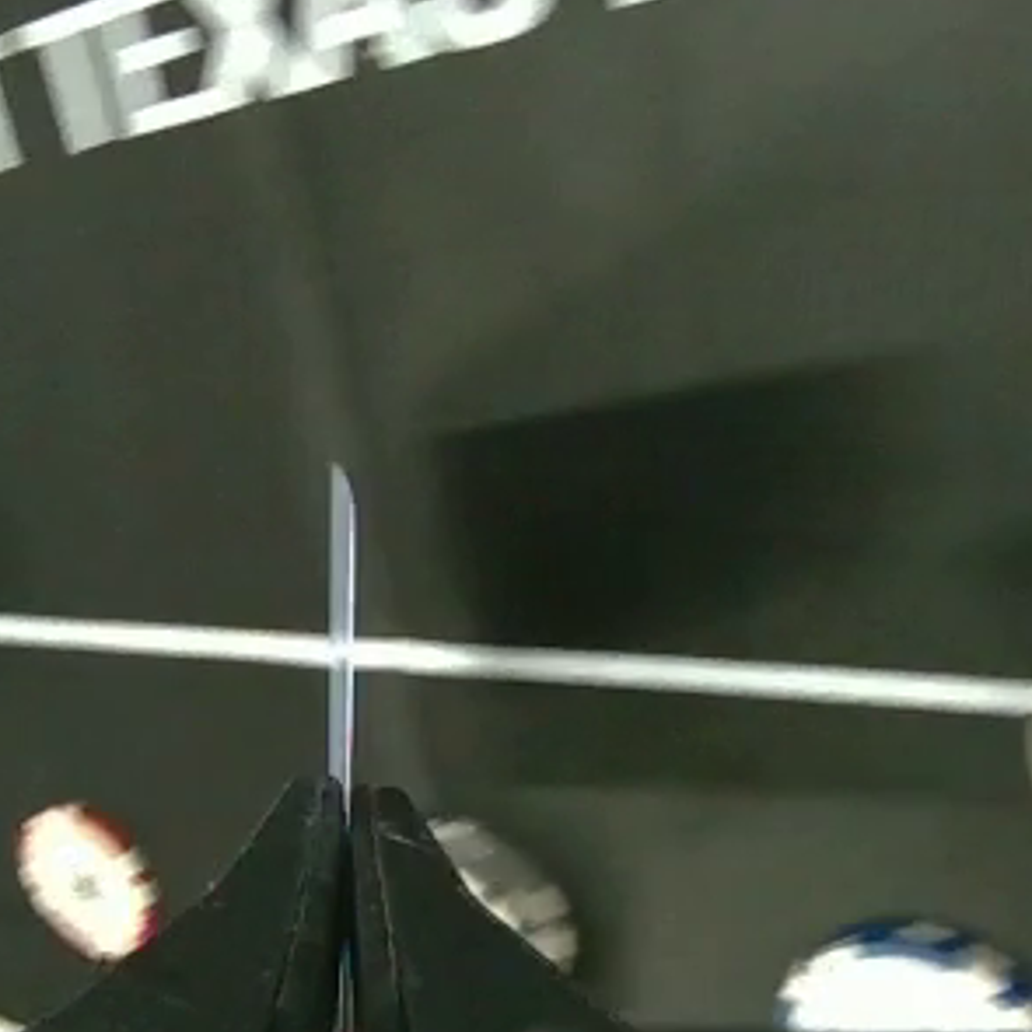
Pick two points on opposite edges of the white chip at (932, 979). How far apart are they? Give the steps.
Actual span ≈ 3.4 cm
Opposite edges: (789, 976), (1027, 981)
Span in the image = √((1027 - 789)² + (981 - 976)²) = 238 px
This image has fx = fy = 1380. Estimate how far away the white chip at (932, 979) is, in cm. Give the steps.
Distance = focal length × actual span / span in the image = 1380 × 3.4 / 238 = 19.7 cm
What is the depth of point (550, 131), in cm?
18.6
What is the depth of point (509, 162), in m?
0.19
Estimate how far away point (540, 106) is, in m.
0.18
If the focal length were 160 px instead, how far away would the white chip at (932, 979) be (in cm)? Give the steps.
Distance = focal length × actual span / span in the image = 160 × 3.4 / 238 = 2.3 cm
